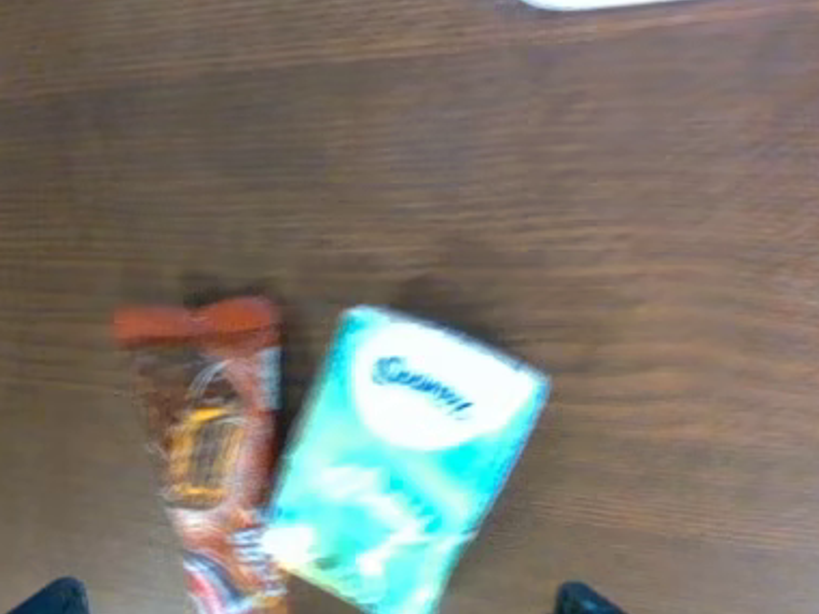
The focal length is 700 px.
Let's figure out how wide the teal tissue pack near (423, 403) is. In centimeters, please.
5 cm
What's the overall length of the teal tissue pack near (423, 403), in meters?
0.08 m
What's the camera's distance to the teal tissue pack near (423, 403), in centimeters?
18 cm
